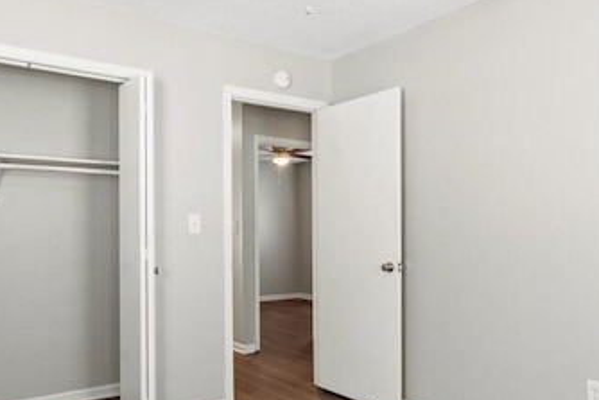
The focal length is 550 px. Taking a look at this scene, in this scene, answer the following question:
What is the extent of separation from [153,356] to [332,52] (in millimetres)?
2510

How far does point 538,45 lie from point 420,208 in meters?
1.15

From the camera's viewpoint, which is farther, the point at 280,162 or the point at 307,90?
the point at 280,162

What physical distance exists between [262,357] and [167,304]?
1911 millimetres

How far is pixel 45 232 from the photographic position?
12.0 ft

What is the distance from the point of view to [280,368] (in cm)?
466

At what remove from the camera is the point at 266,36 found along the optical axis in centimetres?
378

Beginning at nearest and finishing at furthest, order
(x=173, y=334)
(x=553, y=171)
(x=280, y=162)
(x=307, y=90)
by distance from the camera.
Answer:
(x=553, y=171) < (x=173, y=334) < (x=307, y=90) < (x=280, y=162)

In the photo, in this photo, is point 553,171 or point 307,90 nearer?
point 553,171

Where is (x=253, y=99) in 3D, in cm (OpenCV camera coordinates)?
(-33, -70, 387)

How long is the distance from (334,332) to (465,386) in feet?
3.40

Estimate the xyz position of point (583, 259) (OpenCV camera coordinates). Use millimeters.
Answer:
(1377, 293, 2714)

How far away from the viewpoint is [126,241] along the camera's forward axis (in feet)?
10.7

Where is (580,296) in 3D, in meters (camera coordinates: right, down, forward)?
(1.37, 0.48, 2.72)

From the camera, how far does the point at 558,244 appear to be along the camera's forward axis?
282cm

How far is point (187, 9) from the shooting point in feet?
10.9

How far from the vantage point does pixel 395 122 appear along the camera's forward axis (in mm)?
3579

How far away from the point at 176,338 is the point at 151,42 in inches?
72.9

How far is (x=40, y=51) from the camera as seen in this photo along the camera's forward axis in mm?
2992

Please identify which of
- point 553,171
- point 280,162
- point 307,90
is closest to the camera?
point 553,171

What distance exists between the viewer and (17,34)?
2.94m

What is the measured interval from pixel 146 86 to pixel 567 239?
242cm

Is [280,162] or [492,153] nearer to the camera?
[492,153]
